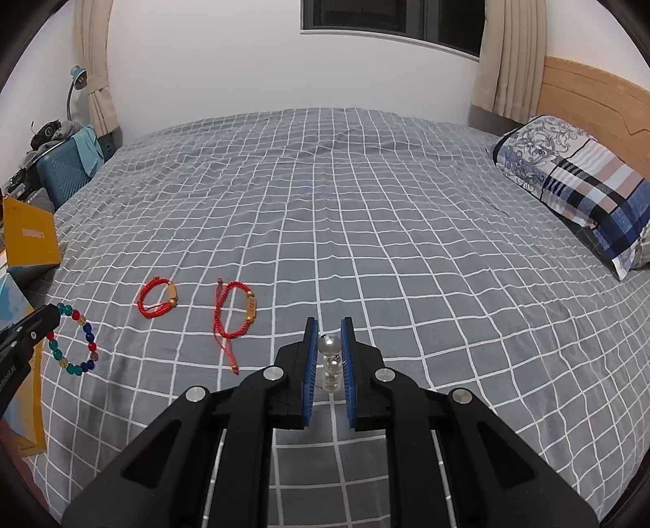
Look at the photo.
Distance of point (323, 158) from camera < 100 cm? Return JSON.
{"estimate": true}
Need to know if point (448, 233) is further from the camera than point (335, 195). Return JSON.
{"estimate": false}
Camera distance of point (275, 402) in centimeters? Return JSON.
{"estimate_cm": 6.4}
